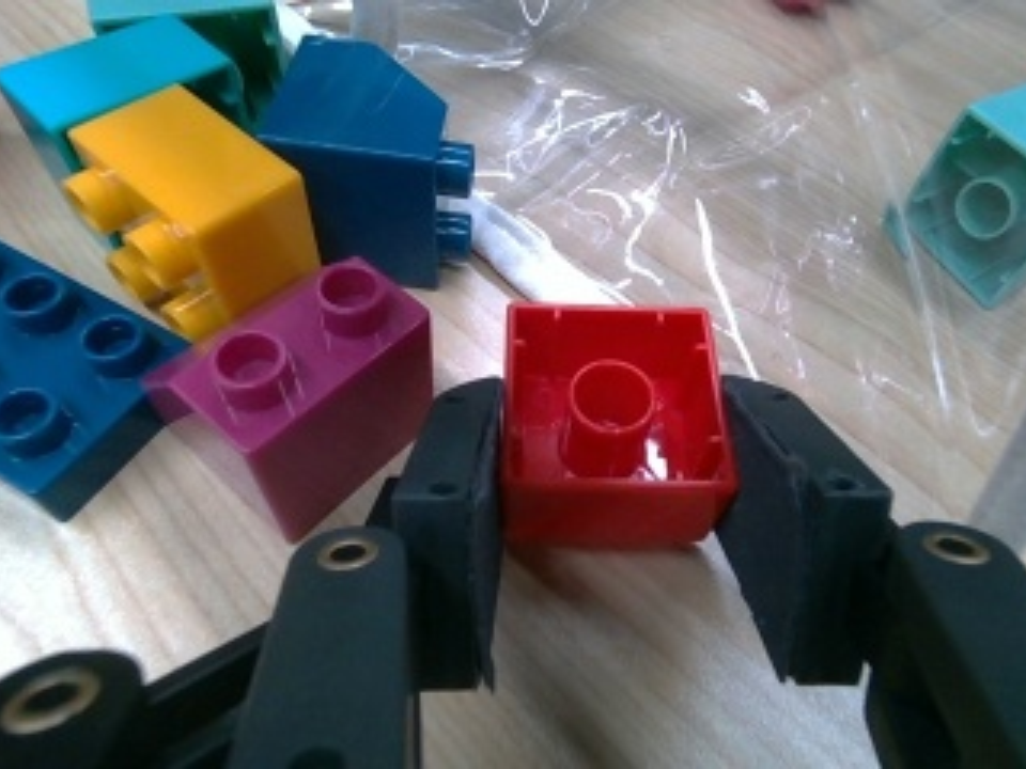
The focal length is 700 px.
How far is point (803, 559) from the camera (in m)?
0.070
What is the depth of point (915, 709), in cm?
6.6
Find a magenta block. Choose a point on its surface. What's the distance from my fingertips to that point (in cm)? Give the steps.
Where the fingertips would meet: pixel (608, 425), depth ≈ 11.2 cm
Magenta block: pixel (302, 392), depth ≈ 9.2 cm
Ahead = object depth - fingertip depth = 9.2 - 11.2 = -2.0 cm
Right of the fingertips ≈ -4.2 cm
Down from the fingertips ≈ -0.6 cm
Total distance = sqrt(ahead^2 + right^2 + down^2) = sqrt((-2.0)^2 + (-4.2)^2 + (-0.6)^2) = 4.7 cm
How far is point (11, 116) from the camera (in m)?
0.151
